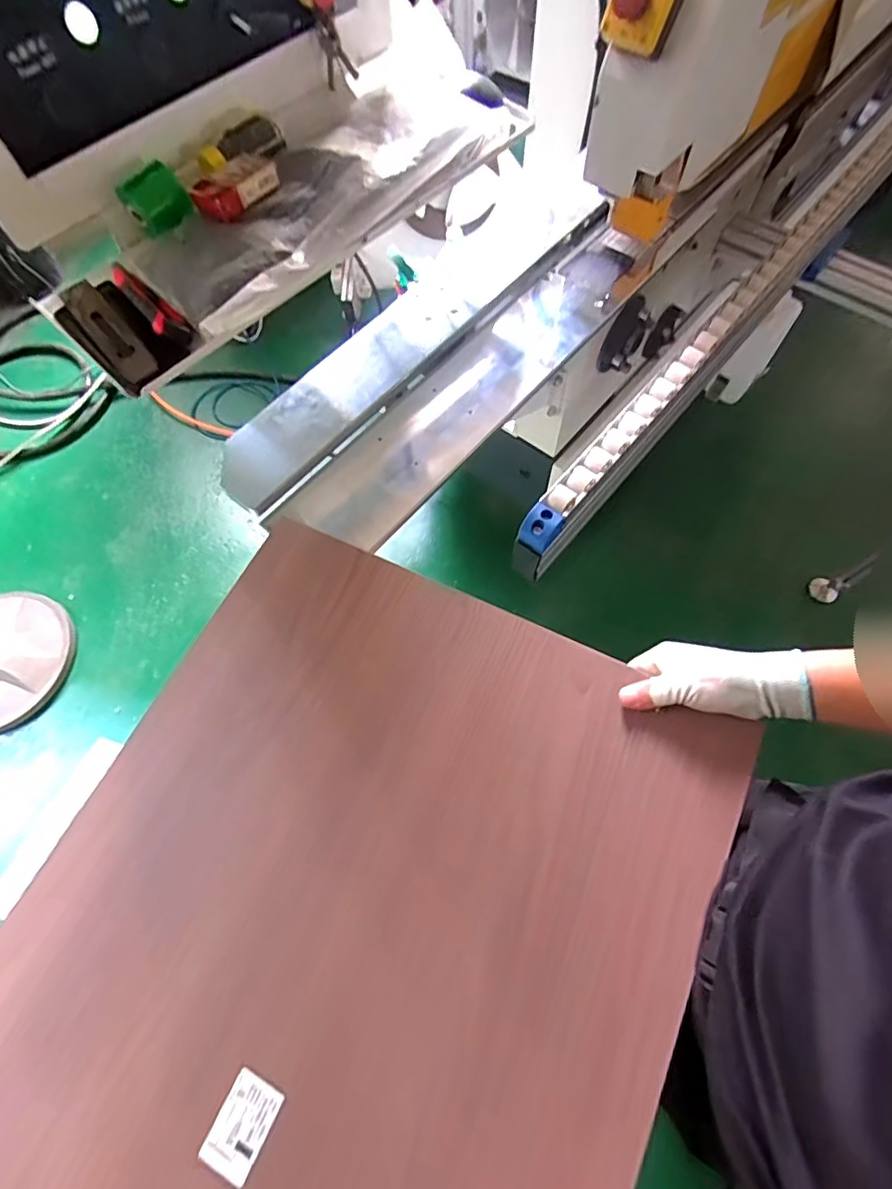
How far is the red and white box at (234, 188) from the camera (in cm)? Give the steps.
Edge pixels: (201, 213), (271, 159)
Actual size: about 10.2 cm
Size in the image = sqrt((271 - 201)^2 + (213 - 159)^2) = 88 px
Focal length: about 530 px
Depth = focal length * actual size / size in the image = 530 * 10.2 / 88 = 61.4 cm
